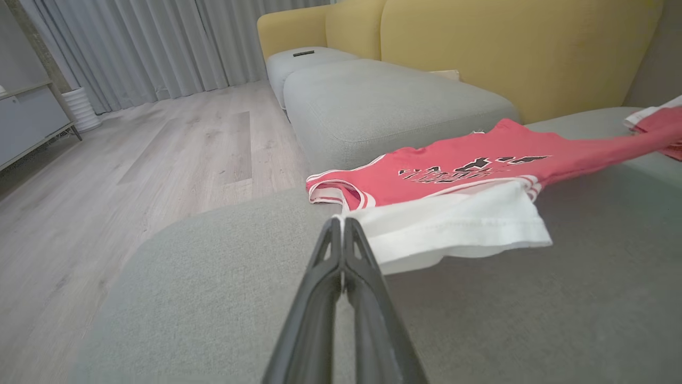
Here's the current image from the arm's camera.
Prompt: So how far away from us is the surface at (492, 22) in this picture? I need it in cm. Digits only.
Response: 77.3

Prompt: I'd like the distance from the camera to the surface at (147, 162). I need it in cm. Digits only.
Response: 154.9

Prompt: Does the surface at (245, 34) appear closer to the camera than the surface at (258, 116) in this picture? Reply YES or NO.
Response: NO

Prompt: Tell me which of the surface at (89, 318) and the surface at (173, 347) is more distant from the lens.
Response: surface at (89, 318)

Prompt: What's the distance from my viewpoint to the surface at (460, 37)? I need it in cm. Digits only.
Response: 91.2

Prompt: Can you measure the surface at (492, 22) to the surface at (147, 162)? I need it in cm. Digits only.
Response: 183.5

